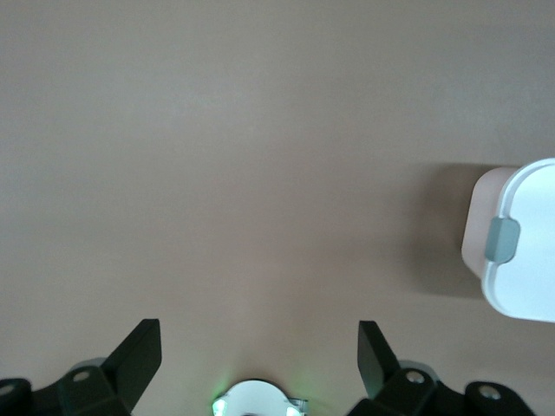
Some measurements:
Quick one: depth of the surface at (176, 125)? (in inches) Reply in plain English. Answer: In this image, the depth of the surface at (176, 125) is roughly 24.3 in.
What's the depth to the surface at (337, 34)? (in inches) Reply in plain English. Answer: Along the camera's viewing axis, the surface at (337, 34) is 22.4 in out.
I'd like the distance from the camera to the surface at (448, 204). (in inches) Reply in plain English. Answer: The image puts the surface at (448, 204) at a depth of 24.2 in.
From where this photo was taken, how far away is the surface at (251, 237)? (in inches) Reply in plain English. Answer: The image puts the surface at (251, 237) at a depth of 25.7 in.
